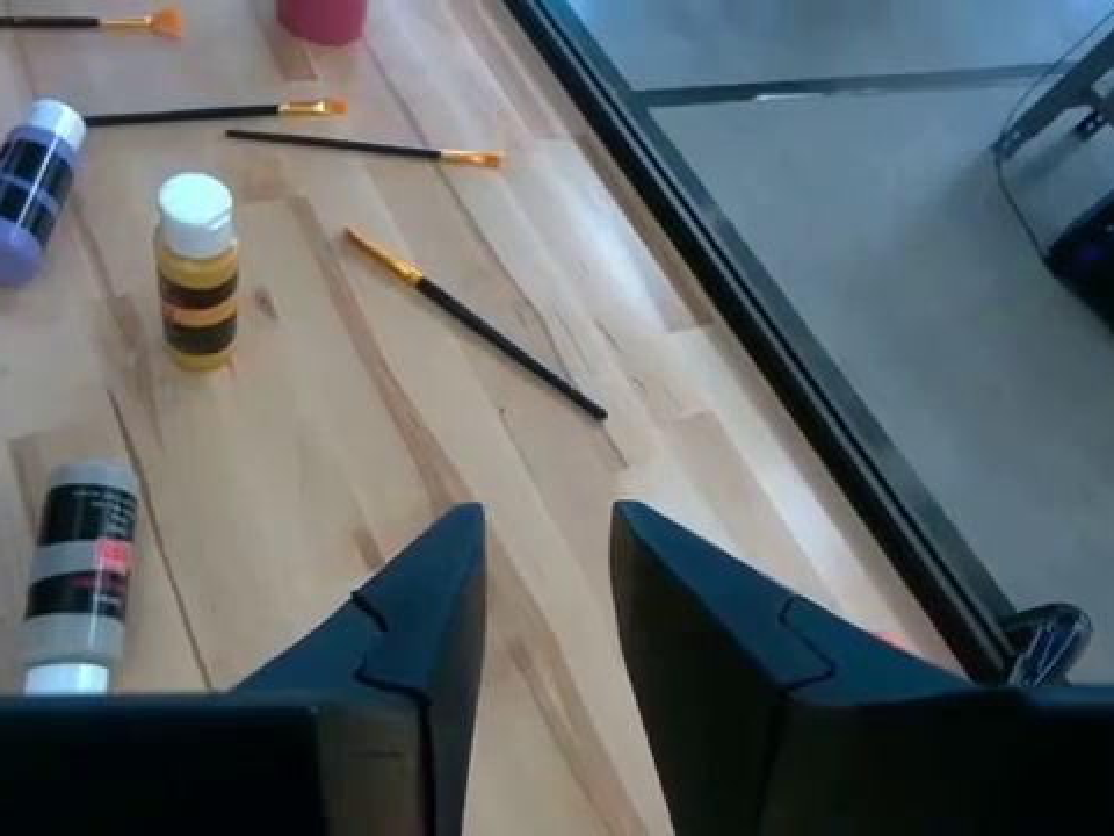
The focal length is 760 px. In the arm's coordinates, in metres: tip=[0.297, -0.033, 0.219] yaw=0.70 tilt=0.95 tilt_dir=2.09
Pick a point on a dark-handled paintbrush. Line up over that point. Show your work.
Dark-handled paintbrush: pixel (476, 323)
Where the gripper would land: (379, 762)
Offset right in the image ≈ 0.035 m
Offset up in the image ≈ 0.225 m
Image right, in the arm's axes = (cos(yaw), sin(yaw)) = (cos(0.70), sin(0.70)) = (0.765, 0.644)
Image up, in the arm's axes = (-sin(yaw), cos(yaw)) = (-0.644, 0.765)
Move = offset right * image right + offset up * image up = 0.035 * (0.765, 0.644) + 0.225 * (-0.644, 0.765) = (-0.118, 0.195) m
Goal = tip + move = (0.297, -0.033) + (-0.118, 0.195) = (0.179, 0.162) m
Distance to move = sqrt((-0.118)^2 + 0.195^2) = 0.228 m
Already lined up (within 0.02 m)? 0.228 >= 0.02, so no
